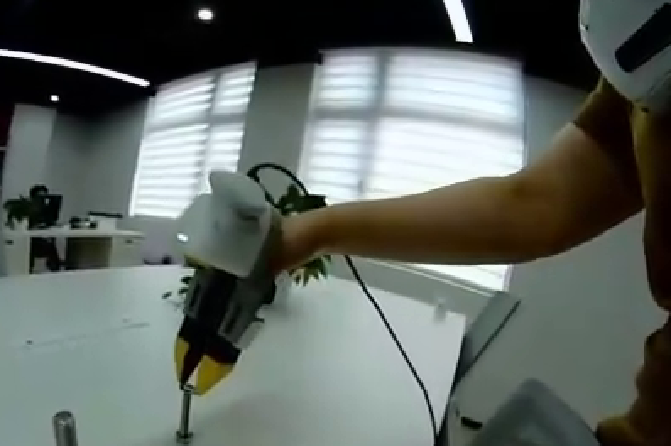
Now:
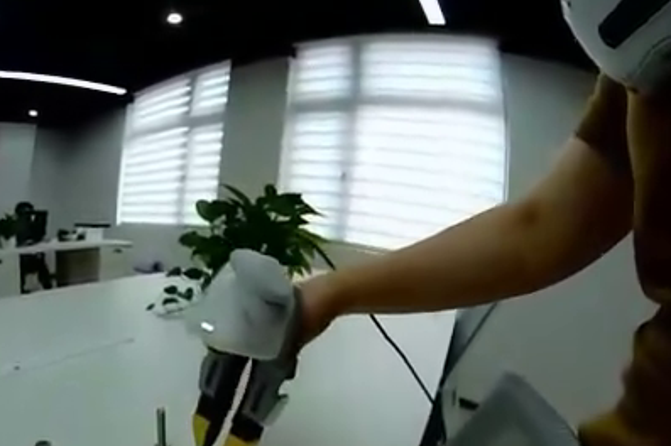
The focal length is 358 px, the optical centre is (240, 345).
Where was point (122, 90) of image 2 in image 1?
[145, 82]
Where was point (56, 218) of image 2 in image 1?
[70, 205]
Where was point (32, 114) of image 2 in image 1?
[54, 99]
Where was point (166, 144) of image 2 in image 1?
[185, 140]
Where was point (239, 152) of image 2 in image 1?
[257, 153]
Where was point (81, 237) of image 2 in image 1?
[94, 225]
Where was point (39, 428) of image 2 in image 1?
[51, 403]
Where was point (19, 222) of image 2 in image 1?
[33, 204]
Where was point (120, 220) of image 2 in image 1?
[134, 212]
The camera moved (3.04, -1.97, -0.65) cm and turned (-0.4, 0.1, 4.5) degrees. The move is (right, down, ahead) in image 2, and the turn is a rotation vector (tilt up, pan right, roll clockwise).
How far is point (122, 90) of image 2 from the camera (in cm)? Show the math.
In image 1: (145, 82)
Lens distortion: too large to triangulate
Estimated depth ≈ 318.4 cm
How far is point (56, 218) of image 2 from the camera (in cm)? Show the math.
In image 1: (70, 205)
Lens distortion: too large to triangulate
Estimated depth ≈ 413.7 cm
